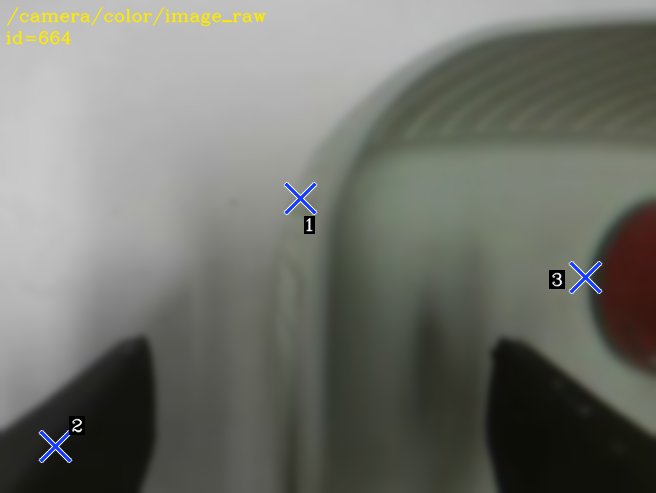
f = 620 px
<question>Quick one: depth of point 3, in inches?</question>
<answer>7.9 in</answer>
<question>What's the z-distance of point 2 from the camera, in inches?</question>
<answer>3.2 in</answer>
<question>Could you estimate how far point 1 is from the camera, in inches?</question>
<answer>7.1 in</answer>
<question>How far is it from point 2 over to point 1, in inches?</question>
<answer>4.3 in</answer>
